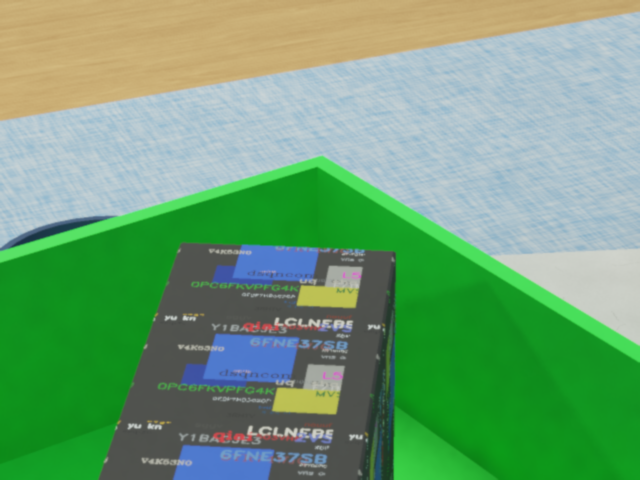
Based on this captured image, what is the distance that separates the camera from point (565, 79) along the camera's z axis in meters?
0.993

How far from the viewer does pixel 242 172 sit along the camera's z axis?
2.974ft

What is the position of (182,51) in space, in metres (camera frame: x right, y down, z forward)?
(-0.167, -0.229, 2.626)

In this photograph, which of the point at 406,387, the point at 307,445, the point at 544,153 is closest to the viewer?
the point at 307,445

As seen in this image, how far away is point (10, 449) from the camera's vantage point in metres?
0.699

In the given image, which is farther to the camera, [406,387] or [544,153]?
[544,153]

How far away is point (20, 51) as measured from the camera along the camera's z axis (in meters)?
2.630

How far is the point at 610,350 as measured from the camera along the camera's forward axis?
0.622 meters

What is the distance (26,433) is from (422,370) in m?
0.131

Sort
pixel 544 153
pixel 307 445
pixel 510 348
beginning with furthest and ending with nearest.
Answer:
pixel 544 153
pixel 510 348
pixel 307 445

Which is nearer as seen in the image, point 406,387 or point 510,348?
point 510,348

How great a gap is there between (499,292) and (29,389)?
15.6 centimetres

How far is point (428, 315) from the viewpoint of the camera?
69.7 centimetres

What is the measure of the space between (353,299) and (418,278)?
0.095 meters

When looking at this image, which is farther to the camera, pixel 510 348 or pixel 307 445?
pixel 510 348

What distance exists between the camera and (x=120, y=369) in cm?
71.3

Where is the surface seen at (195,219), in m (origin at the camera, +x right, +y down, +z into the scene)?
(-0.041, -0.007, 0.708)

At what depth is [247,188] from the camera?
71.6 centimetres

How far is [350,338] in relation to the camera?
0.584m

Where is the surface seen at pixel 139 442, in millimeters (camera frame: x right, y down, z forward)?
(-45, 51, 539)

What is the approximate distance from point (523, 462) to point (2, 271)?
173 millimetres

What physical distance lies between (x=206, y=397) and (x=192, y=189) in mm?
341
